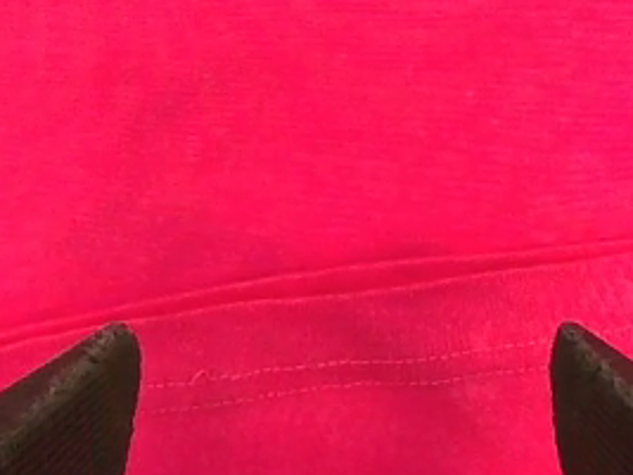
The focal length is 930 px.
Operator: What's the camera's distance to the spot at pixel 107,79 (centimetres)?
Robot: 19.4 cm
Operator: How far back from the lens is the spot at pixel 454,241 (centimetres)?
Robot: 20.0 cm
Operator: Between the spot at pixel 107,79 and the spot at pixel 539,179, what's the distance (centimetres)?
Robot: 9.3 cm
